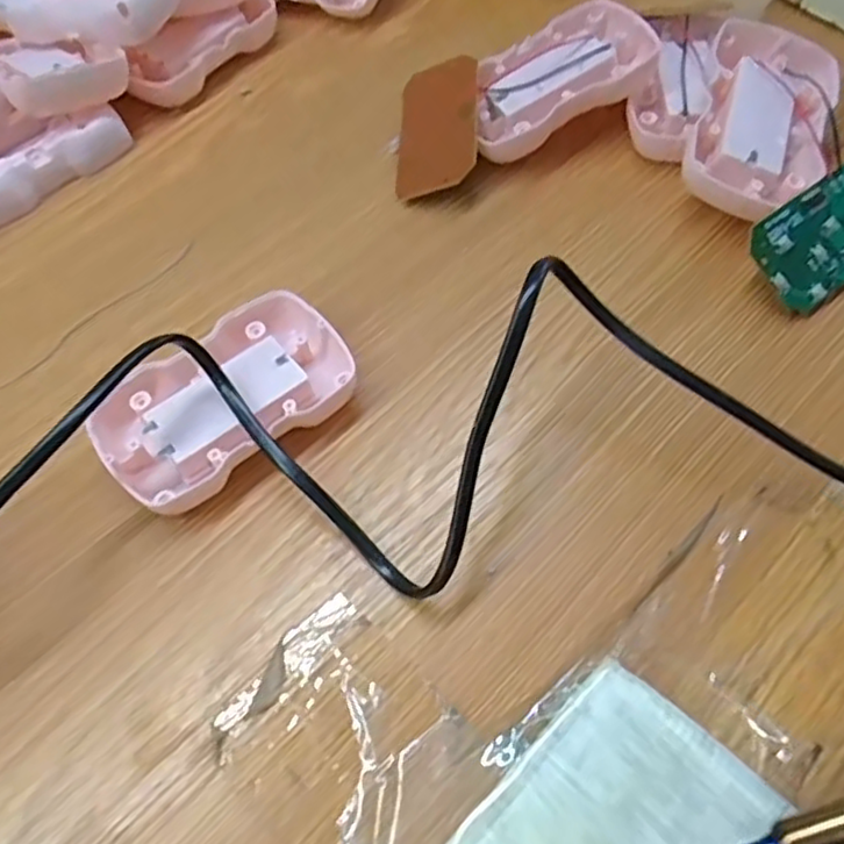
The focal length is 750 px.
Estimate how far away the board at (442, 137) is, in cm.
33.0
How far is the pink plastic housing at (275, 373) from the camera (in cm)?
26.6
